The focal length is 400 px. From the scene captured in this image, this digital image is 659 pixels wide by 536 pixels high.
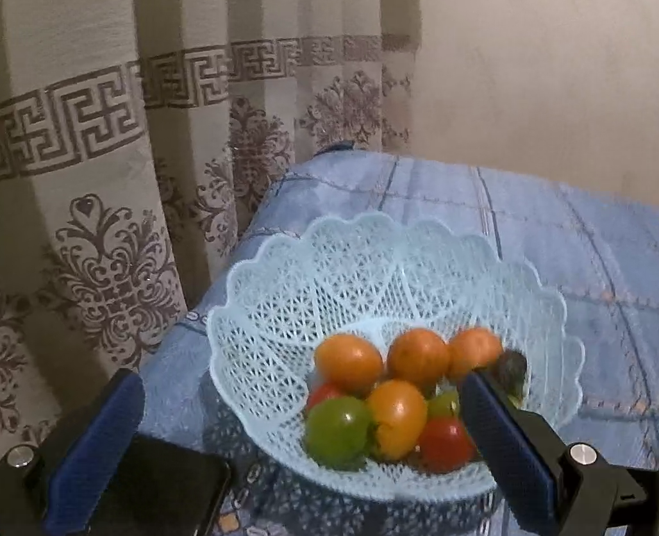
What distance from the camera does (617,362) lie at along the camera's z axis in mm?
249

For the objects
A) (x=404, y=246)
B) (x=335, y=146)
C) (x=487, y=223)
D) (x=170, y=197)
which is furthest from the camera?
(x=335, y=146)

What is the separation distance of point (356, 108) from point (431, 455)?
2.284 feet

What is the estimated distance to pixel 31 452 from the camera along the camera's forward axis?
59 mm

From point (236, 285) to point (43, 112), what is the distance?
0.158 metres

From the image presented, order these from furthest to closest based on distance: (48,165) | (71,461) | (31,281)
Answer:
1. (31,281)
2. (48,165)
3. (71,461)

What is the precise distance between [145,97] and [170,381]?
23.5 centimetres

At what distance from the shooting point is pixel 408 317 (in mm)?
291

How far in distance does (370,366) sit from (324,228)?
115mm

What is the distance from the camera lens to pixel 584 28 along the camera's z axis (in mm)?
814

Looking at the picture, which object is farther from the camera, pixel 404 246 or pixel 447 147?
pixel 447 147

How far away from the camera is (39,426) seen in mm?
246

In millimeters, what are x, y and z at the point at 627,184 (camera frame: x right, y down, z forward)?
(977, -264, 993)

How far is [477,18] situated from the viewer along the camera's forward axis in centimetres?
92.4

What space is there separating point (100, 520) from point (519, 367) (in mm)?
240

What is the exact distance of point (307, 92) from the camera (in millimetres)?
609

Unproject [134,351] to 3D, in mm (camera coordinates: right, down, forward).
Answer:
(-144, 63, 263)

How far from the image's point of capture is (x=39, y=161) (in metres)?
0.176

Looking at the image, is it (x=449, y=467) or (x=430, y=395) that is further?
(x=430, y=395)

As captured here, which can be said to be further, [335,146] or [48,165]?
[335,146]

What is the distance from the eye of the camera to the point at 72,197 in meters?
0.193

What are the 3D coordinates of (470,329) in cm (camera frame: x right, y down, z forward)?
(9.0, 3.9, 23.7)

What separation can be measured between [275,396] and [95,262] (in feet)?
0.463
